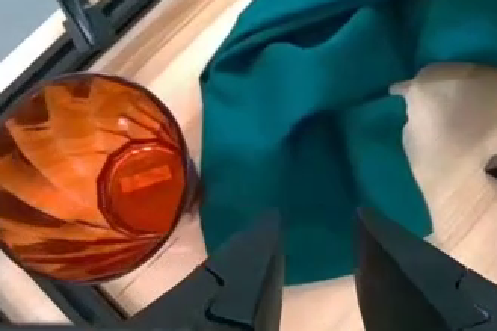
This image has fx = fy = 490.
Question: Work out how far left or right the translucent red cup at (89, 177) is from the claw. In inches, please.
Answer: From here, 4.9 in to the left.

Question: Q: in the tool frame, how should the end effector translate to align with the green cloth at (429, 35)? In inches, please.
Answer: 3.0 in to the right and 0.7 in up to line up with the green cloth at (429, 35).

Question: What is the remaining forward travel for the fingers to reach the green cloth at (429, 35)? In inches, please.
Answer: About 7.7 in.

Question: What forward advance puts the fingertips level with the translucent red cup at (89, 177)? In inches, please.
Answer: 6.6 in.

